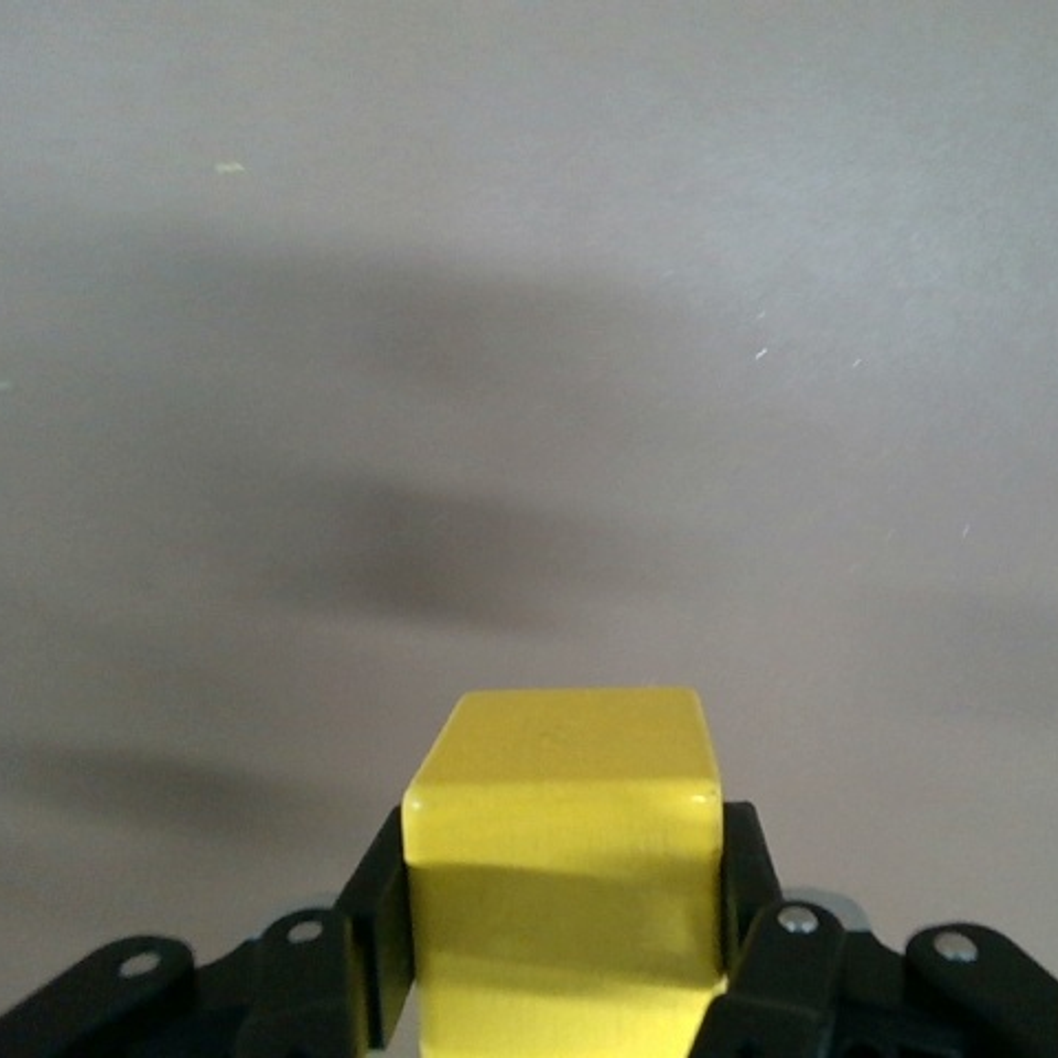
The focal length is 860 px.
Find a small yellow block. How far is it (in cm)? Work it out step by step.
Pixel: (563, 810)
Edges: (411, 872), (717, 872)
Size in pixels = 717 - 411 = 306 px
Real size ≈ 4.6 cm
Depth = focal length * real size / size in pixels = 860 * 4.6 / 306 = 12.9 cm
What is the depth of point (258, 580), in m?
0.36
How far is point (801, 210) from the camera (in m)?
0.32
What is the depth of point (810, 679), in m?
0.37
